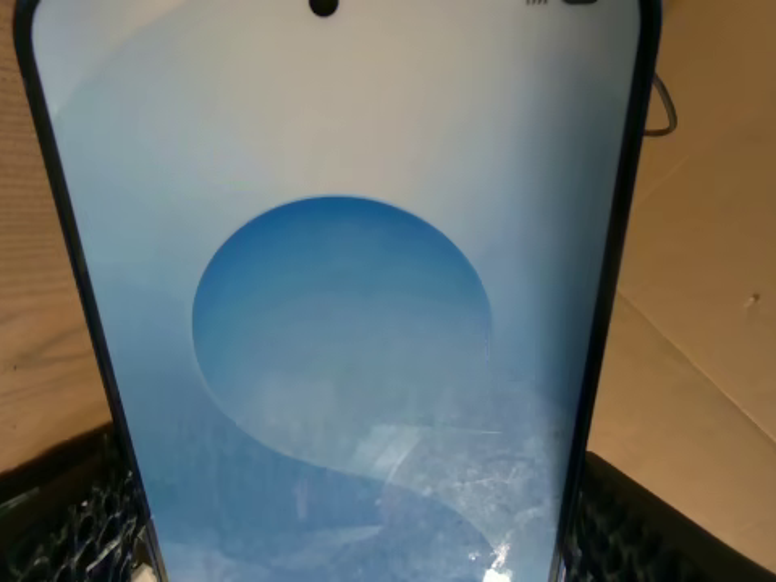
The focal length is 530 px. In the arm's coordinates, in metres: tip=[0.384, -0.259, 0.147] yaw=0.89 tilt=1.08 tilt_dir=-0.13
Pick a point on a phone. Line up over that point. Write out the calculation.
Phone: at (343, 167)
Going straight down, the gripper lands at: (350, 477)
Error right in the picture ≈ 0.028 m
Error up in the picture ≈ 0.039 m
Picture right, in the arm's axes = (cos(yaw), sin(yaw)) = (cos(0.89), sin(0.89)) = (0.629, 0.777)
Picture up, in the arm's axes = (-sin(yaw), cos(yaw)) = (-0.777, 0.629)
Move = error right * picture right + error up * picture up = 0.028 * (0.629, 0.777) + 0.039 * (-0.777, 0.629) = (-0.013, 0.046) m
Goal = tip + move = (0.384, -0.259) + (-0.013, 0.046) = (0.371, -0.213) m
Distance to move = sqrt((-0.013)^2 + 0.046^2) = 0.048 m
Lined up to begin with (within 0.02 m)? 0.048 >= 0.02, so no
